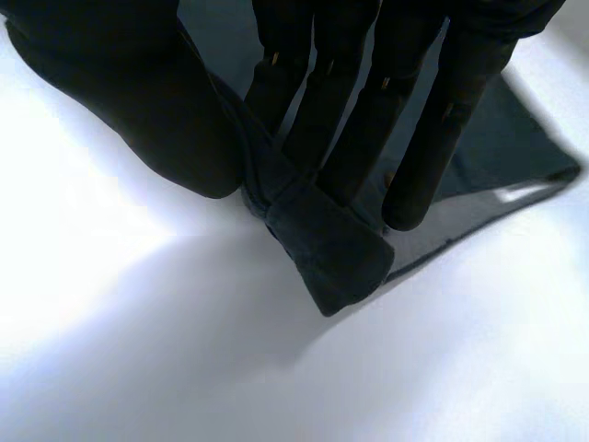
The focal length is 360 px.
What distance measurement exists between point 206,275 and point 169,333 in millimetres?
38

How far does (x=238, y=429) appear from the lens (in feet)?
0.633

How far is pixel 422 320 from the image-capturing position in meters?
0.246

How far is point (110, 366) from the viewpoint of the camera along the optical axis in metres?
0.190

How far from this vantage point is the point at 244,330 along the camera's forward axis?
212 millimetres

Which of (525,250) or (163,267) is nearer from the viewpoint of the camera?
(163,267)

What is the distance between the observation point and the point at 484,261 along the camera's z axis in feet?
0.914

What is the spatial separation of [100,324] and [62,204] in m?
0.073

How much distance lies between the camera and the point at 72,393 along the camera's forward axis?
182 millimetres

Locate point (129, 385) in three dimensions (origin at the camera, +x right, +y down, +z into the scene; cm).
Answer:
(-8.5, 8.8, 18.9)

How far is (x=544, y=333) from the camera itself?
26.8 centimetres

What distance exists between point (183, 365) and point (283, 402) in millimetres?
60

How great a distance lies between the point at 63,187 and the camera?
0.694ft

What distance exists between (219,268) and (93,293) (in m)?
0.070

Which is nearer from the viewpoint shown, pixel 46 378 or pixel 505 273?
pixel 46 378

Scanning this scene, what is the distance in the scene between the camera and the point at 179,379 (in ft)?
0.640

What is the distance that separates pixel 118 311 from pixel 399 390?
174mm

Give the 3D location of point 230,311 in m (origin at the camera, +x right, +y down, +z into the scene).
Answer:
(-0.036, 0.055, 0.213)

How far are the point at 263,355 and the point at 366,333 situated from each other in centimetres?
6.8

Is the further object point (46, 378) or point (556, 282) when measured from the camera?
point (556, 282)

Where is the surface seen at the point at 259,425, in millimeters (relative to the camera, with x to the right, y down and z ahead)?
(-17, 113, 196)
